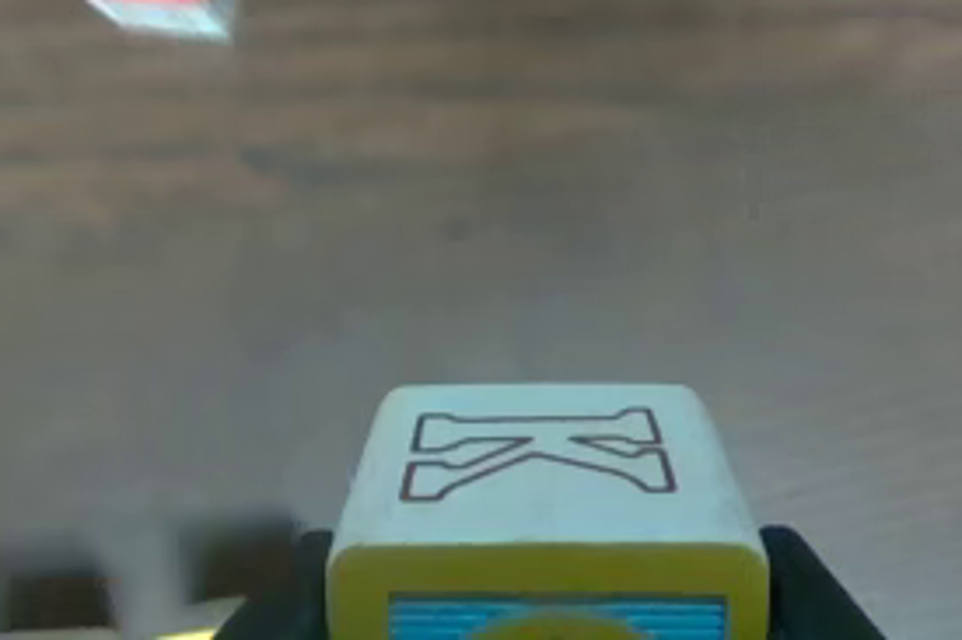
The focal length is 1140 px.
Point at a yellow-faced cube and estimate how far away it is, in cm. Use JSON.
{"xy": [550, 571], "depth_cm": 7.3}
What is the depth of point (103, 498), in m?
0.28
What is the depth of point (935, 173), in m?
0.29
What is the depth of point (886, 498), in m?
0.28
